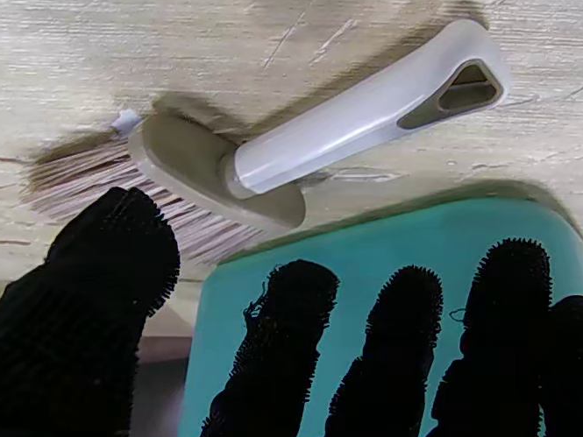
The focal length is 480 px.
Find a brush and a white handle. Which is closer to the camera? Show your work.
Brush: at (220, 184), depth ≈ 17.4 cm
White handle: at (364, 118), depth ≈ 14.3 cm
Comparison: 14.3 < 17.4
Closer to the camera: white handle
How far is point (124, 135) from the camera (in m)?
0.18
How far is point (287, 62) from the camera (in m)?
0.14
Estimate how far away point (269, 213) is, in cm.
18.9
